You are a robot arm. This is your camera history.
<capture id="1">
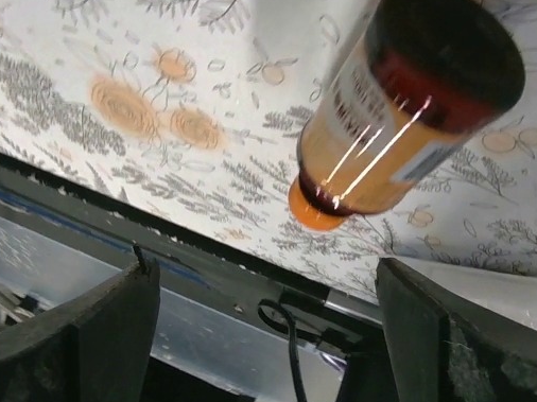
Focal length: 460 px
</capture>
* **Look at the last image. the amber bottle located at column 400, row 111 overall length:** 75 mm
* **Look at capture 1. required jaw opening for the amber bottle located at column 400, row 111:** 41 mm
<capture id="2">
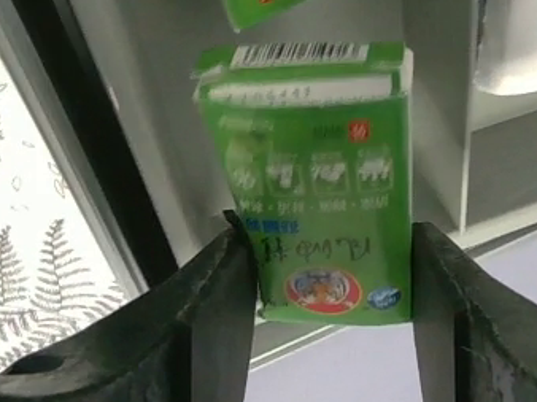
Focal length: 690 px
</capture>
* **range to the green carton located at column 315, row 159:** 119 mm
